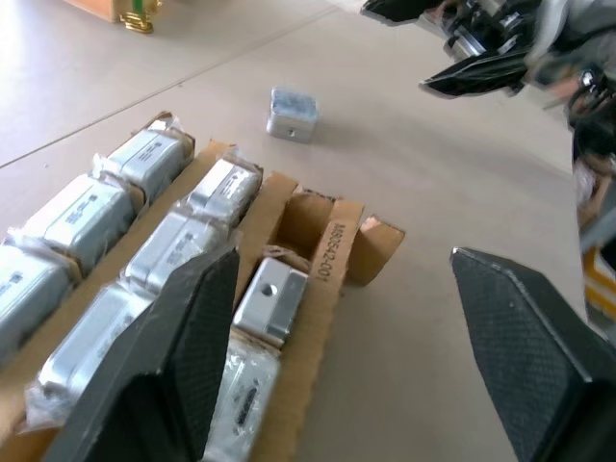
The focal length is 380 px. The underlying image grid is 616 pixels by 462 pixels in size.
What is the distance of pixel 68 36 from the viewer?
0.322 metres

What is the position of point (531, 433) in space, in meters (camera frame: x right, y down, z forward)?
(0.039, 0.035, 0.067)

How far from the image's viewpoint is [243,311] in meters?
0.159

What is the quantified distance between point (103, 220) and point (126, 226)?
0.015m

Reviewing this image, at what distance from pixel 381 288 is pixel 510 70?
0.637 feet

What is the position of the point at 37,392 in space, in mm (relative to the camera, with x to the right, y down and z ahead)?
(-86, 50, 120)

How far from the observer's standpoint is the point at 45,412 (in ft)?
0.385

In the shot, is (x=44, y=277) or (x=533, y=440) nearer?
(x=533, y=440)

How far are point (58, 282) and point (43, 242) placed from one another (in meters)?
0.018

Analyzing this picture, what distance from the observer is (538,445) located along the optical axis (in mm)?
64

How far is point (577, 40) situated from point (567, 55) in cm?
1.3

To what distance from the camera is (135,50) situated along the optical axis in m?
0.339

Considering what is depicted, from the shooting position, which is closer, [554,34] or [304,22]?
[554,34]

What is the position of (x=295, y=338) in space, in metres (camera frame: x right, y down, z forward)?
(-0.005, 0.046, 0.166)

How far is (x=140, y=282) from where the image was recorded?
0.149 metres

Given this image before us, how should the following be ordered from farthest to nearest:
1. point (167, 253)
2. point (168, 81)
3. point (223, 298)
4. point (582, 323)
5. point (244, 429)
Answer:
point (168, 81), point (167, 253), point (244, 429), point (223, 298), point (582, 323)

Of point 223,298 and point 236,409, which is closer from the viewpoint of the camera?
point 223,298

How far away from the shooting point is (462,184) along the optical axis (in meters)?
0.359

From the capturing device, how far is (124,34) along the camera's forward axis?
35.1 centimetres

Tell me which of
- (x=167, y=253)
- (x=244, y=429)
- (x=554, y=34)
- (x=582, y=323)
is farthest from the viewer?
(x=554, y=34)

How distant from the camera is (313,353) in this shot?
0.537 feet

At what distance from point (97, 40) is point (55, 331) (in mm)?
295
